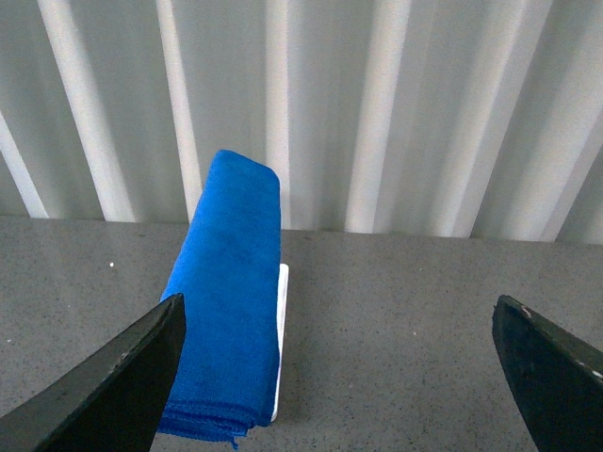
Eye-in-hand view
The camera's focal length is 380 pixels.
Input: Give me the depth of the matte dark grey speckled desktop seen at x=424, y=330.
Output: 19.0 in
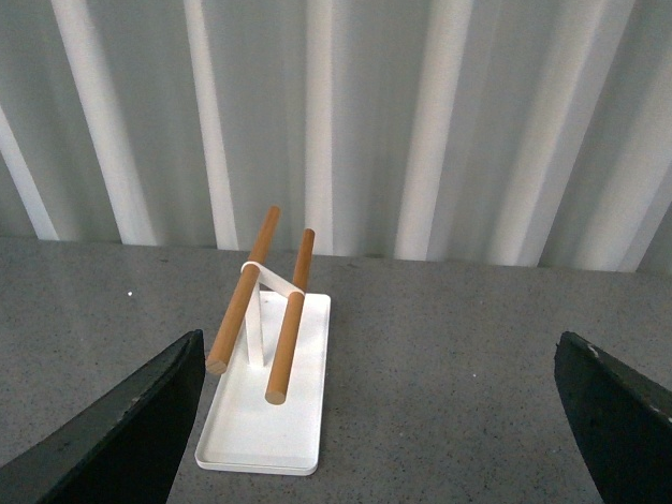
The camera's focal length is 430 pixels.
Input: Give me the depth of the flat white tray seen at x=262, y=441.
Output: 15.4 in
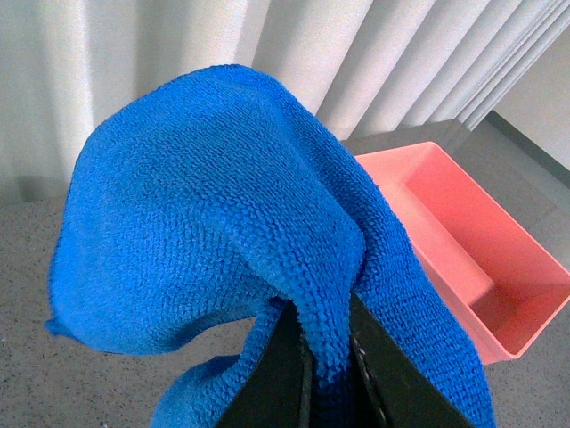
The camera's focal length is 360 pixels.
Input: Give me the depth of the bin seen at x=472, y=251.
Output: 23.6 in
